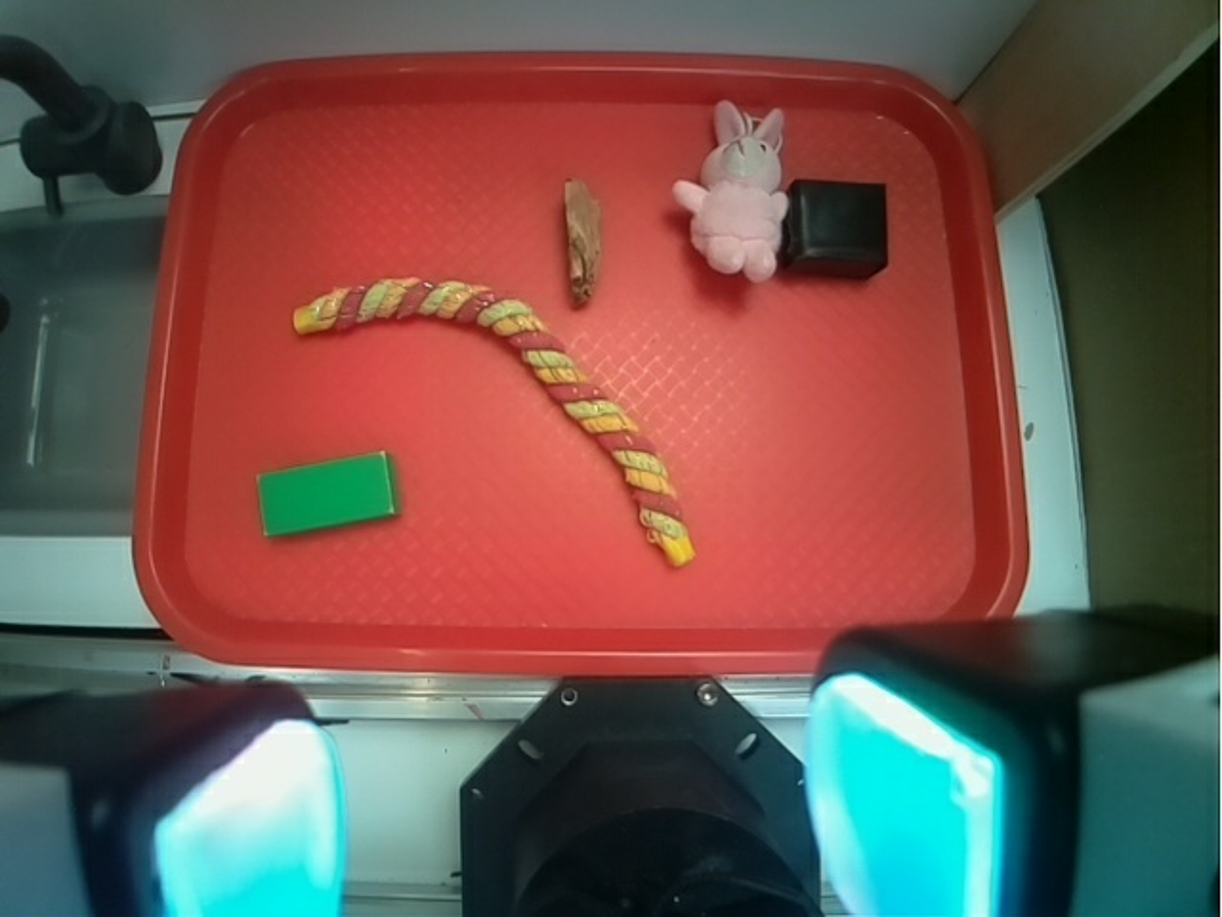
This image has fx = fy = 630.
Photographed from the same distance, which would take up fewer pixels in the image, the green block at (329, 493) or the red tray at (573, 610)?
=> The green block
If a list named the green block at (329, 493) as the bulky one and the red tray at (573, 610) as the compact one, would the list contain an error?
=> Yes
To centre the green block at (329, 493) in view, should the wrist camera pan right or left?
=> Left
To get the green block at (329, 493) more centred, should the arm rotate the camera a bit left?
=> Yes
